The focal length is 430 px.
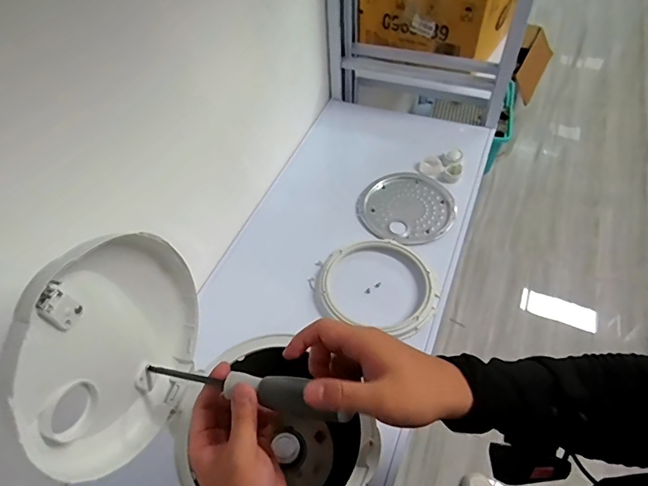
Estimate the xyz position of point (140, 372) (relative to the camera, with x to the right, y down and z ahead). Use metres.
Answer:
(-0.182, 0.128, 0.425)

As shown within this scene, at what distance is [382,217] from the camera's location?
863mm

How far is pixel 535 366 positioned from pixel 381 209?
0.518m

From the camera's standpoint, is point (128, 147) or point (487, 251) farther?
point (487, 251)

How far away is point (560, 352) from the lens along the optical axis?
202.0 centimetres

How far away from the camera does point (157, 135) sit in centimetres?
68.3

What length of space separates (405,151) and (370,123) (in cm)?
11.8

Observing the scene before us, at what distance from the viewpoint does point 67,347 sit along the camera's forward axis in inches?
13.52

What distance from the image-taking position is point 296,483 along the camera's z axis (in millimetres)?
512

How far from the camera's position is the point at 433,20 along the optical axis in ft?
3.540

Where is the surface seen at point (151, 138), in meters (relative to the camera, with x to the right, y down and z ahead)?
(-0.273, -0.166, 0.679)

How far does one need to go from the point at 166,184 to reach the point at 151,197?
3.4 centimetres

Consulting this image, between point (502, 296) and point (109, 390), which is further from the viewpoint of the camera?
point (502, 296)

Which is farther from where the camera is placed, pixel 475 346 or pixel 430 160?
pixel 475 346

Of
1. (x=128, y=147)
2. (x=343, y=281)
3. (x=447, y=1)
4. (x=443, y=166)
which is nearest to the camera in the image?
(x=128, y=147)

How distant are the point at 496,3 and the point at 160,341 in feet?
3.880

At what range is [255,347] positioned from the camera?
1.664 ft

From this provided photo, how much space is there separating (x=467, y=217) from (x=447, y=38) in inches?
20.42

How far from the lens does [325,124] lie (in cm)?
109.6

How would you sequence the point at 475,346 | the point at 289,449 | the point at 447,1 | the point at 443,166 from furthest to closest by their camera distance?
1. the point at 475,346
2. the point at 447,1
3. the point at 443,166
4. the point at 289,449

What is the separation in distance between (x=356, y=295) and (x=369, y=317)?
0.141 feet

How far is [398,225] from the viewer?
33.51 inches

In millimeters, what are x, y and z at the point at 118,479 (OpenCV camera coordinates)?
(-284, 326, 591)
